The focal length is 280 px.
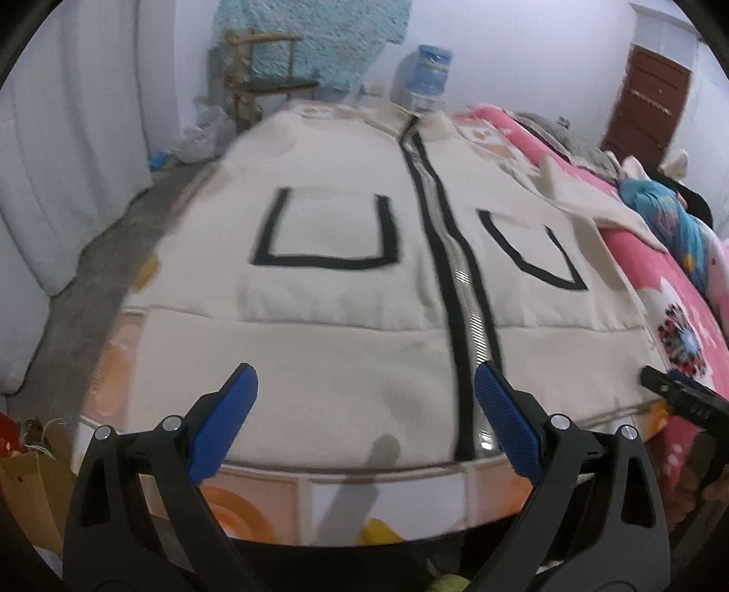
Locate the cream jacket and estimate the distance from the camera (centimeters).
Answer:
(319, 355), 16.3 centimeters

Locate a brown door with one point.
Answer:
(647, 103)

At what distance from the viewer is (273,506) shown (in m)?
0.114

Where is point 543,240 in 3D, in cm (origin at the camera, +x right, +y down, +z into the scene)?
(21.7, -6.7, 28.7)

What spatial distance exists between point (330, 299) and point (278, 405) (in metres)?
0.081

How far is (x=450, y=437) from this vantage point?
140 mm

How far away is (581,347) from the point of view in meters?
0.188

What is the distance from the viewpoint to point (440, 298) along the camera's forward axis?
0.653 ft

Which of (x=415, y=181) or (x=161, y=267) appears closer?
(x=161, y=267)

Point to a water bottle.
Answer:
[430, 67]

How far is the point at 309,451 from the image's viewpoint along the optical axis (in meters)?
0.128

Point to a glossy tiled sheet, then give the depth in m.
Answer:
[273, 501], 0.116 m

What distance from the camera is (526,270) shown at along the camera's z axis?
0.242 metres

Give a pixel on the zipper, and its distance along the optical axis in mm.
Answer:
(474, 327), 183 mm

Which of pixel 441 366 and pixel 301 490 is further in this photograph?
pixel 441 366

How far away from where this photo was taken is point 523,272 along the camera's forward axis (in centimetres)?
23.9

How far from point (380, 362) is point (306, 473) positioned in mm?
78

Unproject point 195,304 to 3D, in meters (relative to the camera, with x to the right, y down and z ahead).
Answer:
(-0.117, 0.006, 0.169)

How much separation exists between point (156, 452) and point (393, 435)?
11.8 cm

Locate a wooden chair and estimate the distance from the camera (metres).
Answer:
(259,85), 1.112 metres

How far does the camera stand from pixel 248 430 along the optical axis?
12.9cm

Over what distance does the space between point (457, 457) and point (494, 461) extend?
29mm

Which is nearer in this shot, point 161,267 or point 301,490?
point 301,490
